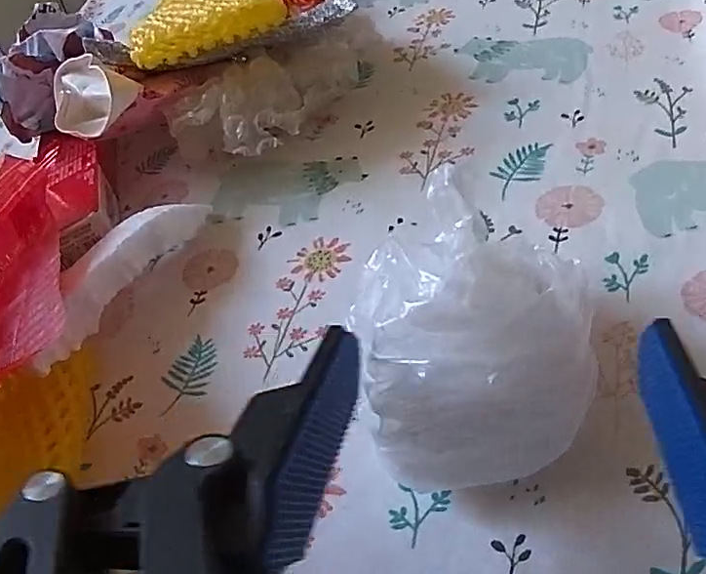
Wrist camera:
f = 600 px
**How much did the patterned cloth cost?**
Can't tell from the photo

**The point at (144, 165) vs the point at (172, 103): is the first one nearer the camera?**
No

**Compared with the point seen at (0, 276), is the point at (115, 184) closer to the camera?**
No

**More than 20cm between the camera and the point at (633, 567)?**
No

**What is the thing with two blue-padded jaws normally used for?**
Gripping and picking up objects

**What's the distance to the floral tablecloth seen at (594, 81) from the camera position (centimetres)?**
Roughly 23.2cm

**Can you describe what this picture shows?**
A gripper with blue-padded jaws is open around a crumpled, translucent white plastic bundle on a cloth printed with flowers and bears, with a pile of colourful wrappers and packaging off to the left.

